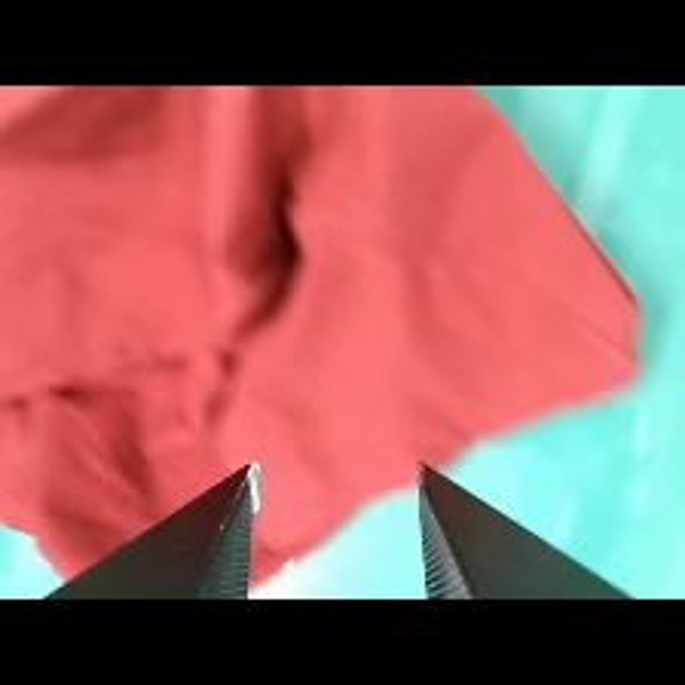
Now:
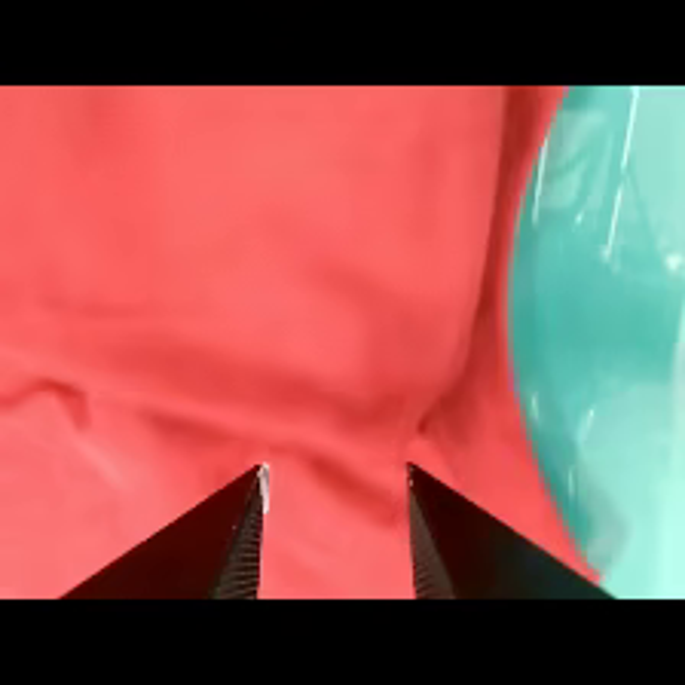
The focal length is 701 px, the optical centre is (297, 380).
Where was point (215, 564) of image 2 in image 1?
on the gripper
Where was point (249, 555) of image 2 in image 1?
on the gripper
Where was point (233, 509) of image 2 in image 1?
on the gripper
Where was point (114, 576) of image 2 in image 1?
on the gripper
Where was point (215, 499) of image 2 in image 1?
on the gripper
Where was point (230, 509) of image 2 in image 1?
on the gripper
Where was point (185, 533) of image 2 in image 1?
on the gripper
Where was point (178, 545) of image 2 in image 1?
on the gripper
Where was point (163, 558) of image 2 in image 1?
on the gripper
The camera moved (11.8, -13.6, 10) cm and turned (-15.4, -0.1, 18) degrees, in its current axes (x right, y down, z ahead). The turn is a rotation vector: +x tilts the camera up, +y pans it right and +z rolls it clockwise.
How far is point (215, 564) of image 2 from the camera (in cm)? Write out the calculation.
Match in image 1: it moves with the camera, so can't triangulate
Depth by eye ≈ 12.4 cm
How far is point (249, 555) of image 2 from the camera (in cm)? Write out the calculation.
Match in image 1: it moves with the camera, so can't triangulate
Depth by eye ≈ 14.7 cm
